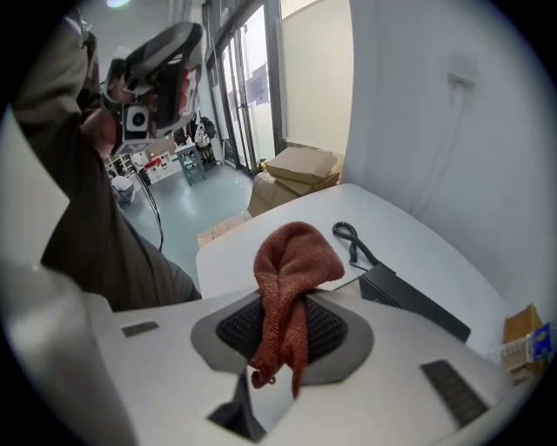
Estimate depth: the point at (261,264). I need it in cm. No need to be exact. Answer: roughly 10 cm
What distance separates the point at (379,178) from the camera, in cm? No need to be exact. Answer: roughly 43 cm
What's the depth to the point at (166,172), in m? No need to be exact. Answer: roughly 3.04 m
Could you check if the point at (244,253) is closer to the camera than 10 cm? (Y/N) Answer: N
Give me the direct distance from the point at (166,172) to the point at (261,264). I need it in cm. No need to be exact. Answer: roughly 471 cm
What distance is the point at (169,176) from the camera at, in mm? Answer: roughly 3092 mm
